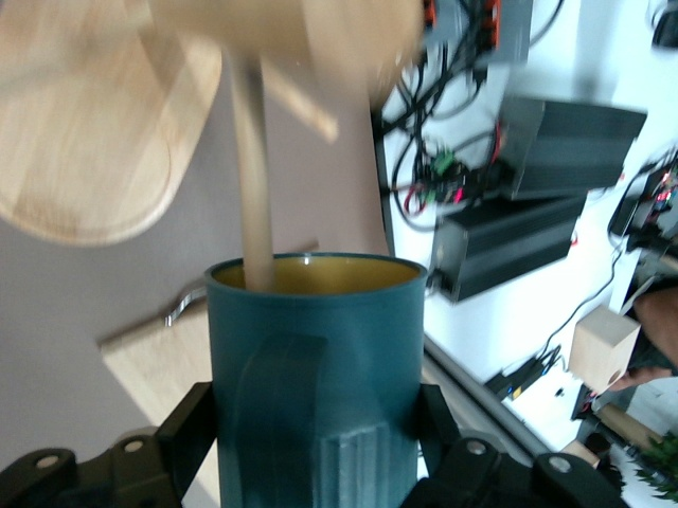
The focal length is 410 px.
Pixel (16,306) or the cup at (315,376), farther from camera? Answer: Pixel (16,306)
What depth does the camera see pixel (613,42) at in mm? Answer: Approximately 568mm
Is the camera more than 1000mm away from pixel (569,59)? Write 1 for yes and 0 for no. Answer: 0
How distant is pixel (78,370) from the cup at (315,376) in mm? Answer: Approximately 381mm
